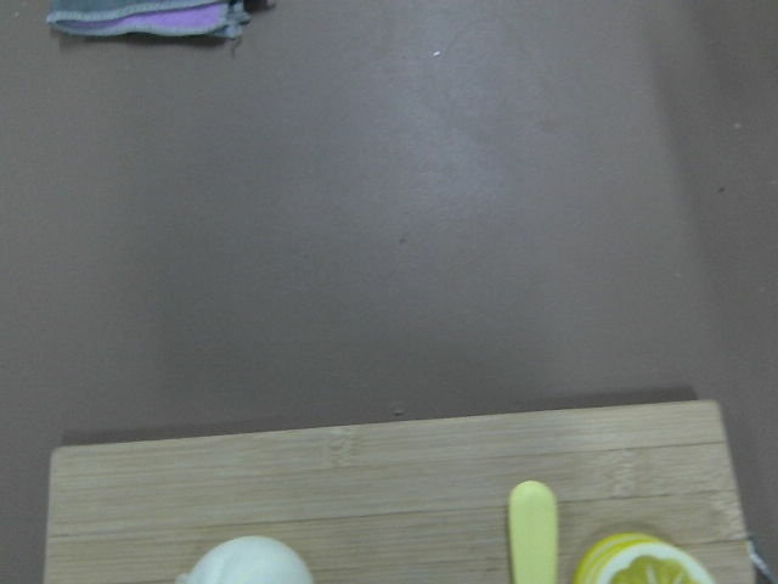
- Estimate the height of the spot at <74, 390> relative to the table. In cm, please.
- 0.0 cm
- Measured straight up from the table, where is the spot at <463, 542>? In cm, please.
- 1.9 cm
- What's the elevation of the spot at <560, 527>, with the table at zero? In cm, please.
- 1.9 cm
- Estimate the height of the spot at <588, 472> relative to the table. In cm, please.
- 1.9 cm
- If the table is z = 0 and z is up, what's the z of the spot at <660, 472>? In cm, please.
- 1.9 cm
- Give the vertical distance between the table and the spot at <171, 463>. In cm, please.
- 1.7 cm
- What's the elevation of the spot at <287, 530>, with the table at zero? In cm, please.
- 1.8 cm
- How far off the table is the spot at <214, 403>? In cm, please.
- 0.0 cm
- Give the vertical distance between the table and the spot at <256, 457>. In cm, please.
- 1.8 cm
